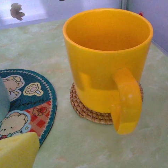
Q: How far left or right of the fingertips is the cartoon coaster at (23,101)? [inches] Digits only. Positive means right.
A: -4.5
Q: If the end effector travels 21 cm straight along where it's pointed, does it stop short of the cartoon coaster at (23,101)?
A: no
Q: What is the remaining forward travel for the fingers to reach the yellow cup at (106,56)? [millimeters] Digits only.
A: 25
